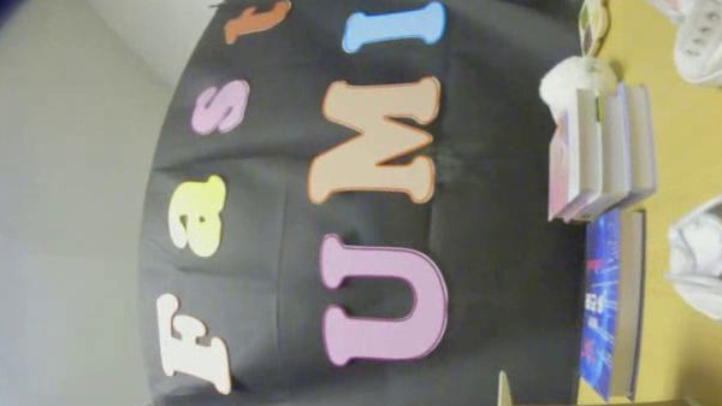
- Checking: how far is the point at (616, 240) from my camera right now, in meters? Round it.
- 0.40 m
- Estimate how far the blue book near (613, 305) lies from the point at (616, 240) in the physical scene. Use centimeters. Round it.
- 9 cm
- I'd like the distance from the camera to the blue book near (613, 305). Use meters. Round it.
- 0.39 m
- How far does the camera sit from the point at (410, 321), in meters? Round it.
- 0.86 m
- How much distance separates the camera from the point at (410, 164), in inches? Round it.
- 37 in
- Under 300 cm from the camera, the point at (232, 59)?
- yes
